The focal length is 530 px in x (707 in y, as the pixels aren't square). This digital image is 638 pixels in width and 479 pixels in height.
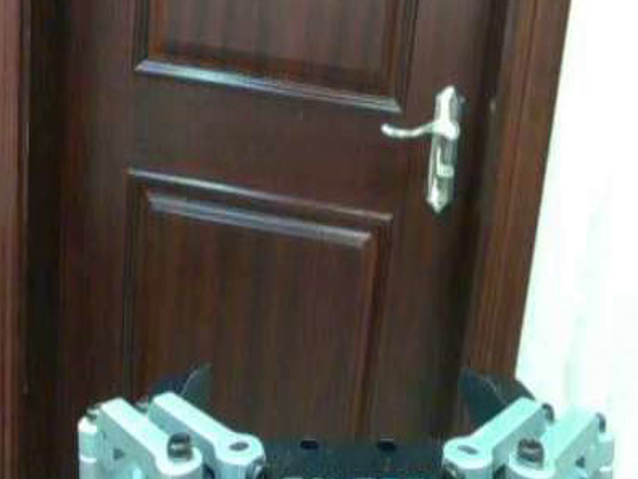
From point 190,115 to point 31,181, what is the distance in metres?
0.262

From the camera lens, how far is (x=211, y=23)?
2.781ft

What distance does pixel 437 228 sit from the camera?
0.872 meters

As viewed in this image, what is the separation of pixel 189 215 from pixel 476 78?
504mm

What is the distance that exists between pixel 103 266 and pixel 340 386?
0.448 metres

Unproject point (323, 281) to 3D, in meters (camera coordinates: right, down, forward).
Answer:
(0.006, 0.053, 0.906)

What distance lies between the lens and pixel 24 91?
2.583 ft

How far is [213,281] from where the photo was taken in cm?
92.2

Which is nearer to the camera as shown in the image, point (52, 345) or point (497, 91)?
point (497, 91)

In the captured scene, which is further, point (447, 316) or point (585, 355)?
point (447, 316)

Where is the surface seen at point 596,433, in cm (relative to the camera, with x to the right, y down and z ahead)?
(7.7, 4.0, 14.8)

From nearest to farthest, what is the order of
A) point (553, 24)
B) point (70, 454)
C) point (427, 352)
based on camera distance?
point (553, 24)
point (427, 352)
point (70, 454)

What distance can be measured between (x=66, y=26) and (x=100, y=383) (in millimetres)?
476

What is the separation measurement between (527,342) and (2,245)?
812mm

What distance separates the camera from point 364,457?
0.489 ft

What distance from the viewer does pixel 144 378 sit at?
0.964 m

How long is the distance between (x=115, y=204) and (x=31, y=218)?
131 millimetres

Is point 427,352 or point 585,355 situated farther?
point 427,352

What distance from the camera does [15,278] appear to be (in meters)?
0.828

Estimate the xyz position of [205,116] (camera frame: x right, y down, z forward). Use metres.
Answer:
(-0.191, -0.154, 0.872)

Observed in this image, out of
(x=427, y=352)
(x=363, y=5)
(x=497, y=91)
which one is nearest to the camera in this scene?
(x=497, y=91)

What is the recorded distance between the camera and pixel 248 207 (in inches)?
35.17

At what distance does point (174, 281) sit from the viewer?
0.927 meters
